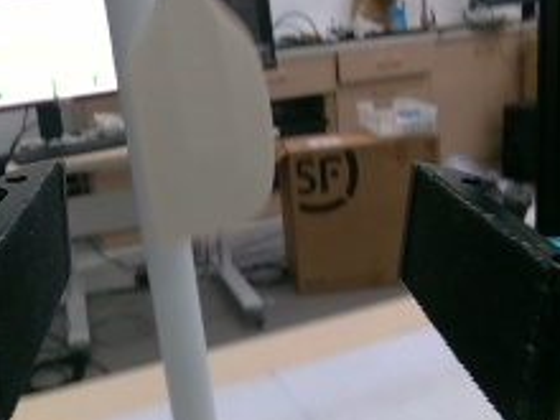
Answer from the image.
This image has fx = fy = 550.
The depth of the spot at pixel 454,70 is 10.2 ft.
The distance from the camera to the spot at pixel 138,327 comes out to 6.5 ft.
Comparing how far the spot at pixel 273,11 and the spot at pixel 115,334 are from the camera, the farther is the spot at pixel 273,11.
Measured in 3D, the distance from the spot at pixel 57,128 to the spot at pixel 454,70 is 7.3 ft.
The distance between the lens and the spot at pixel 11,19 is 4.9 ft.
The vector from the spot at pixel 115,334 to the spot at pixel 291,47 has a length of 5.5 ft.
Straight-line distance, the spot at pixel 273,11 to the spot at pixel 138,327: 6.8 ft.
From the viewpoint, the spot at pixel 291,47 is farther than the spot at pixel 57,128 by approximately 3.5 ft.
